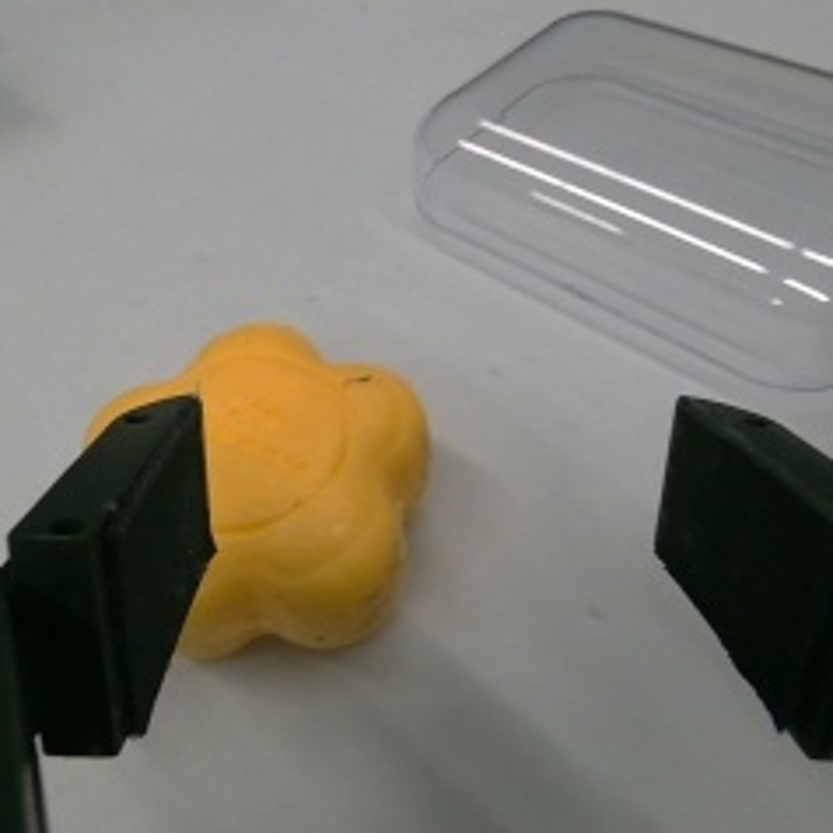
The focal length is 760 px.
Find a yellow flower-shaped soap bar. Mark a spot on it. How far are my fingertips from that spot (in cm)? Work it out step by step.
Where the fingertips would meet: at (429, 478), depth ≈ 11.2 cm
Yellow flower-shaped soap bar: at (316, 428), depth ≈ 13.1 cm
Forward = object depth − fingertip depth = 13.1 − 11.2 = 1.9 cm
Right of the fingertips ≈ -1.8 cm
Down from the fingertips ≈ -0.7 cm
Distance = √(forward² + right² + down²) = √(1.9² + (-1.8)² + (-0.7)²) = 2.7 cm
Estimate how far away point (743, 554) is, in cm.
8.4
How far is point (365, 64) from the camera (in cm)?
27.2
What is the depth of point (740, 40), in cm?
26.6
